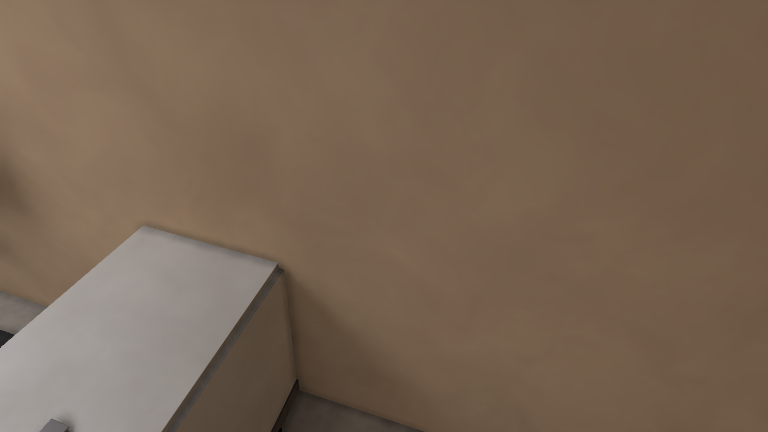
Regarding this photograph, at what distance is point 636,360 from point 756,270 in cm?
43.7

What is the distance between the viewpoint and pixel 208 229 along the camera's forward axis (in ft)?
4.80

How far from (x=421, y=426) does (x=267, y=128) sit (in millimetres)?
1512

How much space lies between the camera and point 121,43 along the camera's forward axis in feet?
3.58

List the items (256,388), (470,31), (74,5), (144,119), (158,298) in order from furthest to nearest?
(256,388)
(158,298)
(144,119)
(74,5)
(470,31)

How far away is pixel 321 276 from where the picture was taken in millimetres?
1445

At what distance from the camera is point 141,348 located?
1176 millimetres

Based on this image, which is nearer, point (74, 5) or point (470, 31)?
point (470, 31)

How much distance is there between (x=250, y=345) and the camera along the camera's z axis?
1.35 metres

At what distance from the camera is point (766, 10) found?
2.261 feet

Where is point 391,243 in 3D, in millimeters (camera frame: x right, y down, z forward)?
(23, 83, 1254)

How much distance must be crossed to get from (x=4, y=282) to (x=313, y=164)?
7.281 feet

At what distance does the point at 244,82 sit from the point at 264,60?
0.09m

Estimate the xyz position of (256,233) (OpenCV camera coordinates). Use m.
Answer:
(-0.433, 0.059, 1.404)

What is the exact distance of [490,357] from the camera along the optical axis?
57.13 inches

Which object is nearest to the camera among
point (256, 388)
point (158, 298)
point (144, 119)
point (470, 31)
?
point (470, 31)

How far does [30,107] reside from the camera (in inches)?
52.86

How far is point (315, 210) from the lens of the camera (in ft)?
4.13

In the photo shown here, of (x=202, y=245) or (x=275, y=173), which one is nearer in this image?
(x=275, y=173)

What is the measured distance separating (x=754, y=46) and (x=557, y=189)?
42.4 cm

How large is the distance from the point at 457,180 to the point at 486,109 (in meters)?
0.20

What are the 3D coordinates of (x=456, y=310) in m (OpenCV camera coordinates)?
(0.237, 0.309, 1.353)

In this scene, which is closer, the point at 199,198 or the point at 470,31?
the point at 470,31
